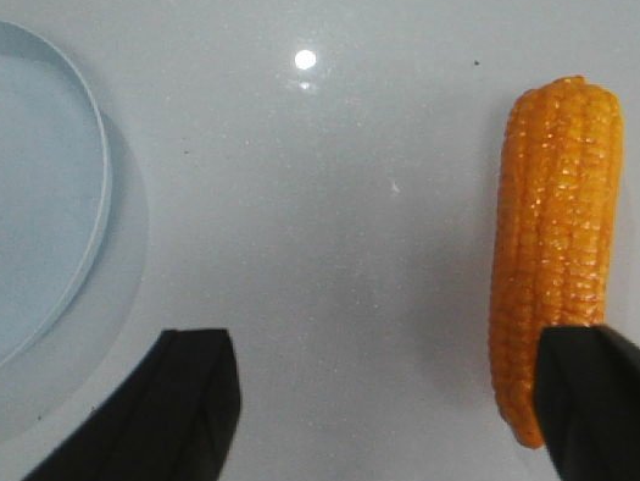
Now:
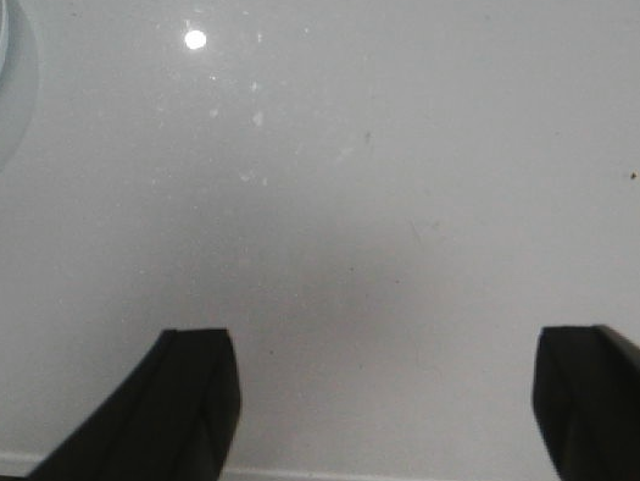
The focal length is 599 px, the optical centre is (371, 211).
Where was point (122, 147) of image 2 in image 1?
[246, 323]
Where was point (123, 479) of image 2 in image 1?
on the gripper
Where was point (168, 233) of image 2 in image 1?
[304, 445]
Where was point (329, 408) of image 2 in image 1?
out of view
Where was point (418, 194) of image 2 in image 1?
out of view
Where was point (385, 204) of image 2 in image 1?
hidden
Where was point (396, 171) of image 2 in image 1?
hidden
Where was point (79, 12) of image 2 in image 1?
[194, 148]
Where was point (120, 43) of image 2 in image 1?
[241, 185]
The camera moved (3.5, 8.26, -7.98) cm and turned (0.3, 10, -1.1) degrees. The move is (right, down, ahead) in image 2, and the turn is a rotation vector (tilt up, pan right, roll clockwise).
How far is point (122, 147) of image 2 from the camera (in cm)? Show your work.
Match in image 1: (246, 323)
Lens distortion: small
With the camera's turn undone = (246, 323) rotated by (-0.3, -10, 1.1) degrees = (129, 329)
Disparity in y = 329 − 147 = 182 px
Pixels from centre = 329 − 211 = 118 px
Depth = (focal length × move down − pixels from centre × move ahead) ÷ disparity = (599 × 8.26 − 118 × (-7.98)) ÷ 182 = (4947.74 − (-941.64)) ÷ 182 = 5889.38 ÷ 182 = 32.4 cm
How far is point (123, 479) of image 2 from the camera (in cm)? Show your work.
Match in image 1: it moves with the camera, so can't triangulate
Estimated depth ≈ 7.3 cm
